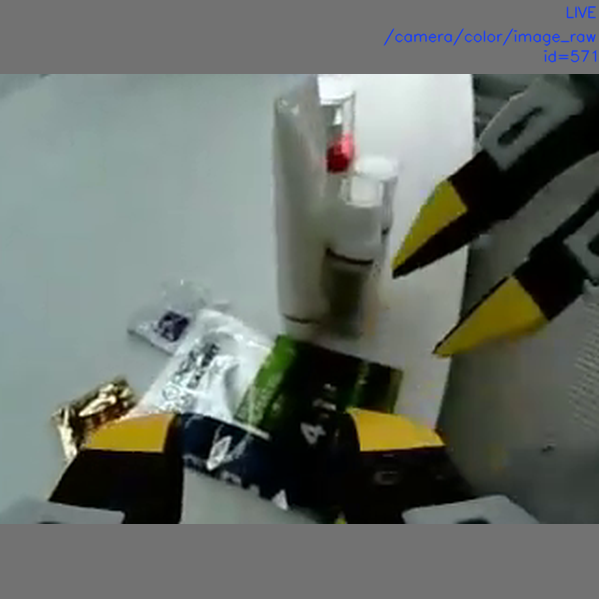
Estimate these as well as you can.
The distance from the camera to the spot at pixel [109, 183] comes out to 0.438 m.
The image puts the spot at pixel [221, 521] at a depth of 0.206 m.
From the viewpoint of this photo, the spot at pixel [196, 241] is 0.363 m away.
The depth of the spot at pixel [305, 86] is 0.164 m.
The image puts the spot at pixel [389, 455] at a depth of 0.086 m.
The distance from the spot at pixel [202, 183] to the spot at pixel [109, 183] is 0.128 m.
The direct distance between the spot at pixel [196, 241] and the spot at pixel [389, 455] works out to 0.315 m.
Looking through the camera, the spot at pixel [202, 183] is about 0.429 m away.
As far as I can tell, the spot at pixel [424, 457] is 0.085 m from the camera.
